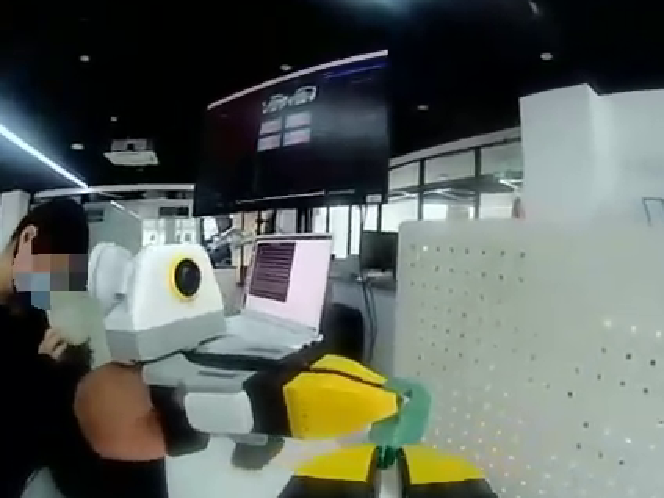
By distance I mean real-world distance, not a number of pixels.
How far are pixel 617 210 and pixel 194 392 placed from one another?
2.859m

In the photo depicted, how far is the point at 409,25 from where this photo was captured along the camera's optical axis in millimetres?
2108

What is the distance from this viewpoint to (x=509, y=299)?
30.8cm

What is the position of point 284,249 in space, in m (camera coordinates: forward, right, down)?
(0.895, -0.130, 0.001)

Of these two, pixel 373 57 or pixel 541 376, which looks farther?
pixel 373 57

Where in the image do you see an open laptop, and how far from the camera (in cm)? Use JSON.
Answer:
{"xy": [282, 293], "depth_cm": 85.8}

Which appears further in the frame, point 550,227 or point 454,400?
point 454,400

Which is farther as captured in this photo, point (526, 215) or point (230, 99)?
point (526, 215)

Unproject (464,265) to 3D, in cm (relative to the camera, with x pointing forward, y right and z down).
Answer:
(36.8, 15.5, 1.8)

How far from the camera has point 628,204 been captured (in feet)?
5.767

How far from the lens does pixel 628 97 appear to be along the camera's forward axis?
5.500 feet

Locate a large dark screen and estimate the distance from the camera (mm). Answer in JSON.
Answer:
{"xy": [301, 130], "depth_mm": 728}

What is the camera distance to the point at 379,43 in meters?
2.368

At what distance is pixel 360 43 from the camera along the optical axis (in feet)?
7.836

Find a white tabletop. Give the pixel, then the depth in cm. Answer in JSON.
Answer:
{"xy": [215, 492], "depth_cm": 34.8}

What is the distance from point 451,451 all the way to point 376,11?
263.0 centimetres

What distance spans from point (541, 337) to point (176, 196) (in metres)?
6.196

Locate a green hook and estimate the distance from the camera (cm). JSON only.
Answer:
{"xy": [407, 409], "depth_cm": 12.7}

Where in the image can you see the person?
(3, 406)

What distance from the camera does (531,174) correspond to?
95.01 inches

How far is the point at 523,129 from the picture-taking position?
8.140ft

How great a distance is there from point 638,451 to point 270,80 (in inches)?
38.95

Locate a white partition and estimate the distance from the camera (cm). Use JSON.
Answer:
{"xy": [552, 359], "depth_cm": 25.4}
